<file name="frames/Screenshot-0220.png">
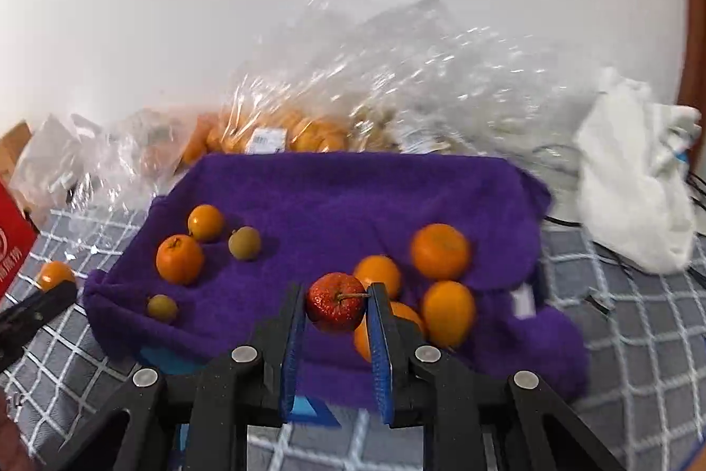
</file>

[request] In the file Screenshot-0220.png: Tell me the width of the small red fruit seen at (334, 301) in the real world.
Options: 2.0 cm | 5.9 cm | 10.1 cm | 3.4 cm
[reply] 2.0 cm
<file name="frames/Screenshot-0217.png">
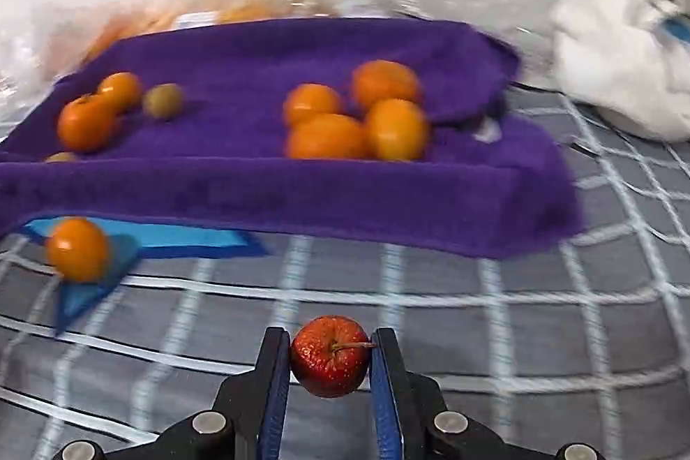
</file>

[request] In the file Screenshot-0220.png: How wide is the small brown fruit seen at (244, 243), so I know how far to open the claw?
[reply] 2.7 cm
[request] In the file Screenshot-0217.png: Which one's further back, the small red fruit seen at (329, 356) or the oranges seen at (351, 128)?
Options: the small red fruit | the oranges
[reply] the oranges
